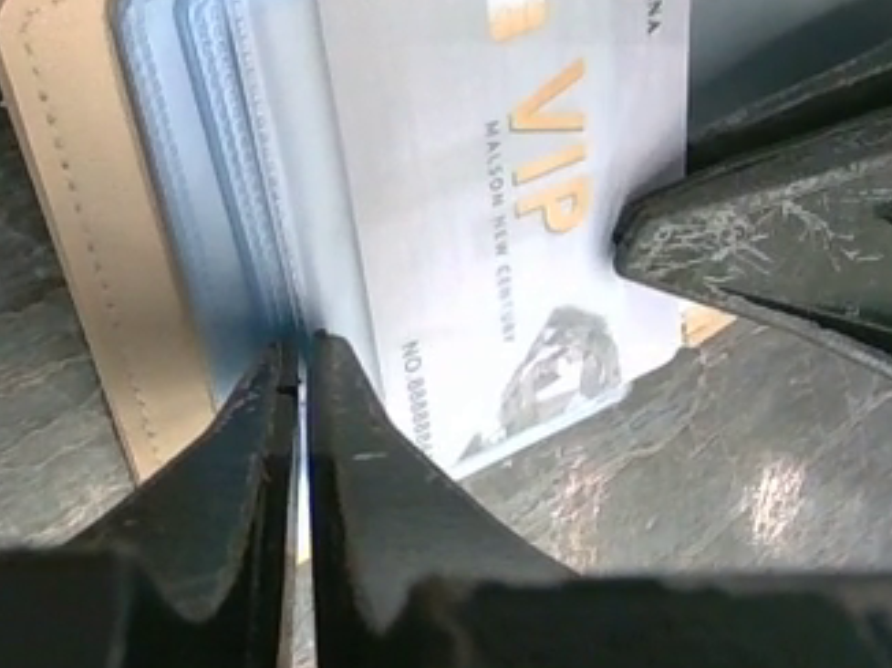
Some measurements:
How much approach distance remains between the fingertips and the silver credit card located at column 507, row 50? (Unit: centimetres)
2.6
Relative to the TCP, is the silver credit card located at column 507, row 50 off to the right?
Yep.
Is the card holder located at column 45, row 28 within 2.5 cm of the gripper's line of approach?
Nope.
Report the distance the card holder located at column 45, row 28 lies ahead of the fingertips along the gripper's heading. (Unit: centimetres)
0.9
